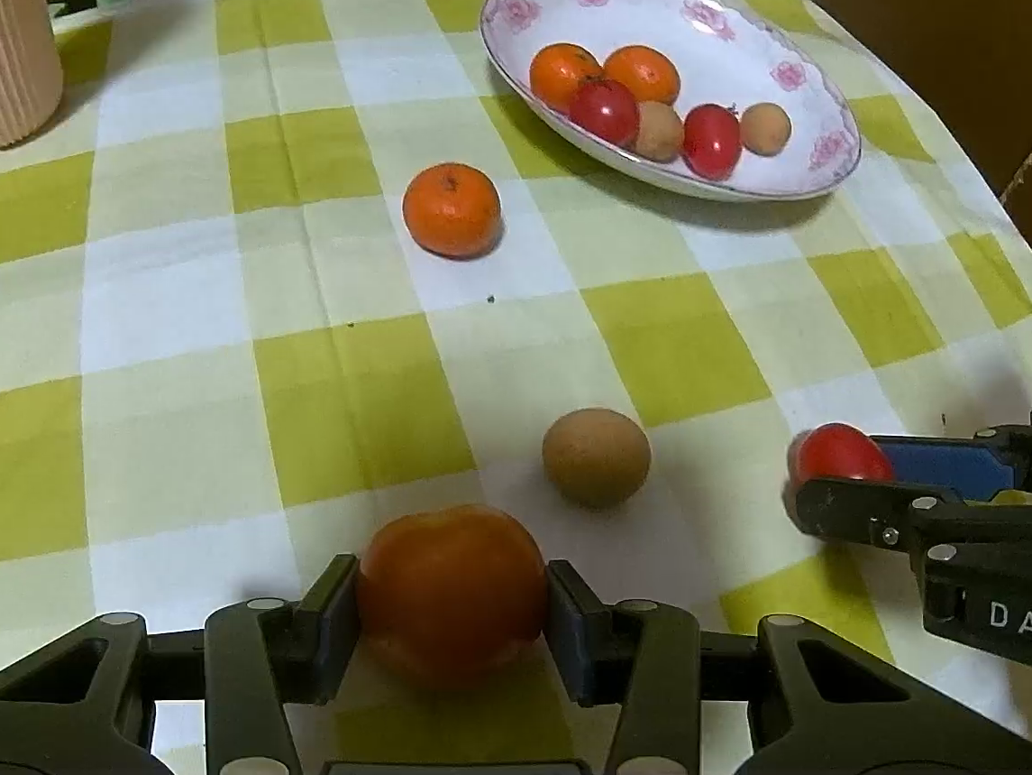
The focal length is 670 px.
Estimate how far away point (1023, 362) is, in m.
0.24
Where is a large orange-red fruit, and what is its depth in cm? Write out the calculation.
Pixel: (451, 585)
Edge pixels: (437, 511), (468, 685)
Span in pixels = √((468 - 437)² + (685 - 511)²) = 177 px
Real span ≈ 3.5 cm
Distance from the camera = focal length × real span / span in pixels = 670 × 3.5 / 177 = 13.2 cm
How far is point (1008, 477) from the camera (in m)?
0.15
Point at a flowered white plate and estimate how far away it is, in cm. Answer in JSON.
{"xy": [731, 59], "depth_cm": 30.0}
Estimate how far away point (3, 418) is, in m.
0.17
